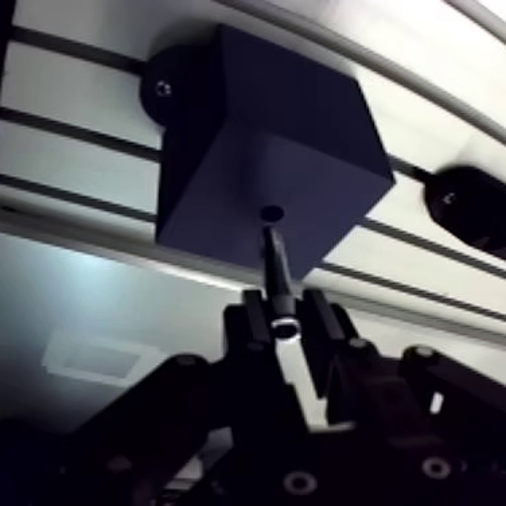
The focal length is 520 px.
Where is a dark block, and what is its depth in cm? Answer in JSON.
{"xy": [276, 147], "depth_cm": 17.9}
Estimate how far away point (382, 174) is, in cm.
19.1
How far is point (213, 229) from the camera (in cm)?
21.4
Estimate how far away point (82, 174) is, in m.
0.285
